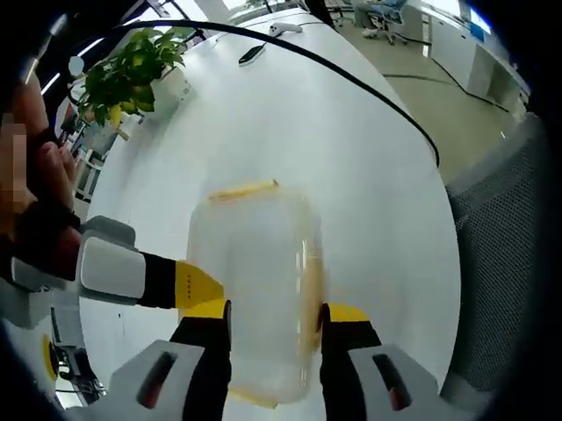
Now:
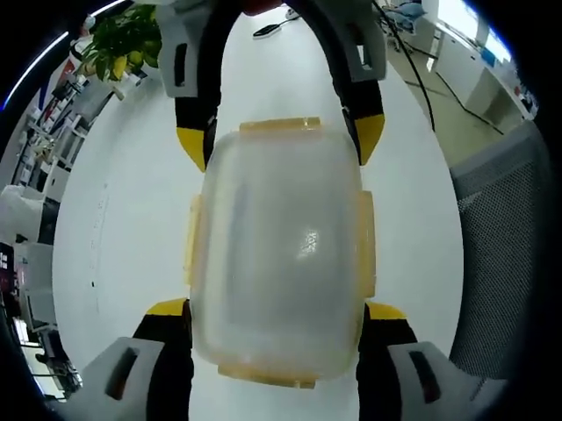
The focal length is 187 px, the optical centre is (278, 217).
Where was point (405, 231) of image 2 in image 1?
[390, 269]
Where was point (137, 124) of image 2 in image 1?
[143, 170]
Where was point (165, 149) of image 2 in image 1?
[168, 199]
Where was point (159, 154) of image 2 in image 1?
[164, 204]
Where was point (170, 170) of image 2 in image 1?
[175, 220]
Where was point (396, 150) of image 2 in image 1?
[383, 180]
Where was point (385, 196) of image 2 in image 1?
[369, 236]
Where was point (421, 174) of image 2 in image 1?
[411, 203]
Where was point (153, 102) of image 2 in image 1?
[154, 145]
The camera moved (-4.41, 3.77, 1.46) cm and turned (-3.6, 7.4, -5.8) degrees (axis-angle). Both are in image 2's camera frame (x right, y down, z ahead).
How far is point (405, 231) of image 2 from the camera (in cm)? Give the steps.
Same point in image 1: (390, 269)
Lens distortion: too large to triangulate
Depth: about 15.7 cm
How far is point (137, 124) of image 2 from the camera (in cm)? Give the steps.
Same point in image 1: (143, 170)
Lens distortion: too large to triangulate
Depth: about 29.9 cm
